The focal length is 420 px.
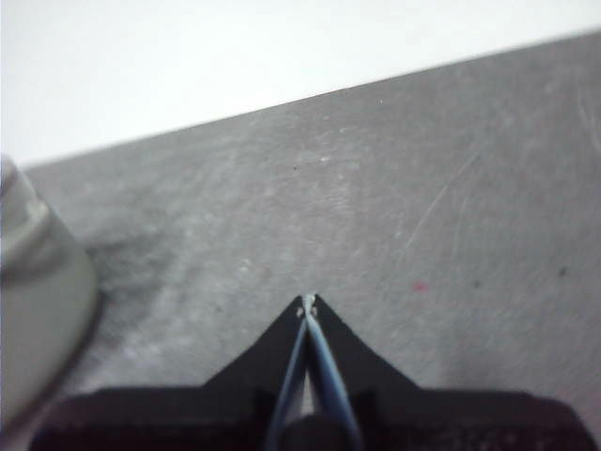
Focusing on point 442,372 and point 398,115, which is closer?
point 442,372

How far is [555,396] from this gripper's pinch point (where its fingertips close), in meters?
0.16

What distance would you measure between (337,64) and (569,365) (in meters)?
0.62

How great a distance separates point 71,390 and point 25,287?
0.285ft

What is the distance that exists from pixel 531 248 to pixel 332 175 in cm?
23.3

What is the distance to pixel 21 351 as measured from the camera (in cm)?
28.3

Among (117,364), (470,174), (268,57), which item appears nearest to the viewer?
(117,364)

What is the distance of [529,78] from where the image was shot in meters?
0.54

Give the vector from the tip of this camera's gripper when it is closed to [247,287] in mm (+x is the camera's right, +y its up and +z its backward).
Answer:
(-51, -27, -221)

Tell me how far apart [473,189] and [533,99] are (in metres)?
0.20

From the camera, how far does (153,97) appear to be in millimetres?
807

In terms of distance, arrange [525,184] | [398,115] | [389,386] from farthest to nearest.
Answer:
[398,115] > [525,184] > [389,386]

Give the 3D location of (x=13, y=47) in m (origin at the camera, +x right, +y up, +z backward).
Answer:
(-0.545, 0.328, -0.781)

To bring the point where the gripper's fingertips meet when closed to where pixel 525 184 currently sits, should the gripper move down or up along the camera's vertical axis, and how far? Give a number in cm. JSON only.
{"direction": "up", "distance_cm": 5.9}

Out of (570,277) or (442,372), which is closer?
(442,372)

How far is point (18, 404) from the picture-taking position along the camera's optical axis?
28.4 centimetres

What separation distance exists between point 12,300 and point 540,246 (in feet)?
1.17

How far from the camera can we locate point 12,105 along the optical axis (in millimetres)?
851

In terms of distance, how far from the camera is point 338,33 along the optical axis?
70.4 centimetres

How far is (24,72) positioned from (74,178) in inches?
10.00

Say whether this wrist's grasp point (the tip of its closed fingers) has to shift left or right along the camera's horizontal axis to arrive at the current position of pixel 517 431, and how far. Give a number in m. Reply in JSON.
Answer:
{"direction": "right", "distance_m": 0.026}

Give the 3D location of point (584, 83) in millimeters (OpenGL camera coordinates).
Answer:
(318, 162, -488)

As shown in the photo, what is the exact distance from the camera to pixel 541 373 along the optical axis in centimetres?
22.3

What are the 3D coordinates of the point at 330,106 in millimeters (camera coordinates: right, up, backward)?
(36, 189, -682)

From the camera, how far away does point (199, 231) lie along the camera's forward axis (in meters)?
0.46

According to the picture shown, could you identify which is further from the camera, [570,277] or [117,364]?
[117,364]

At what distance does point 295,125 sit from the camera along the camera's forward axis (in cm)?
65.5
